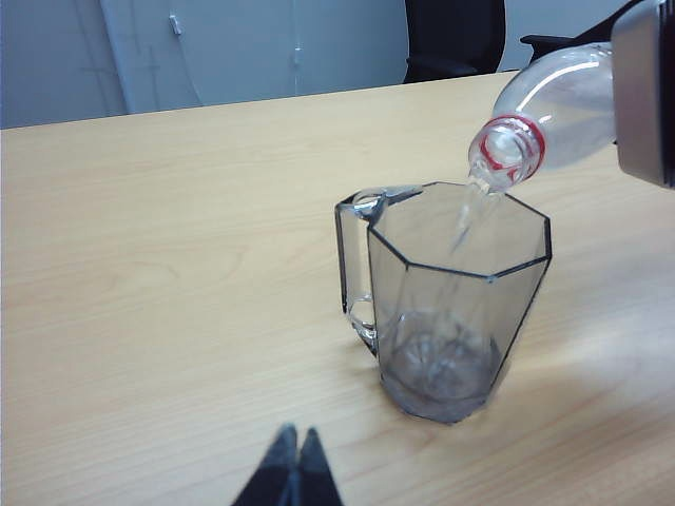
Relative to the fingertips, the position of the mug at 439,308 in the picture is higher.
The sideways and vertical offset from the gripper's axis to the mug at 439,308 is 47 mm to the right and 36 mm down.
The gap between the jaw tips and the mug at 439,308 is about 114 mm.
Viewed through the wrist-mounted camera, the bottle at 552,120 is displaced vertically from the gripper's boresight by 26 mm up.
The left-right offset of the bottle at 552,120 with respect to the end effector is 102 mm to the right.
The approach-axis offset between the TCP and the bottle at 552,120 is 159 mm.
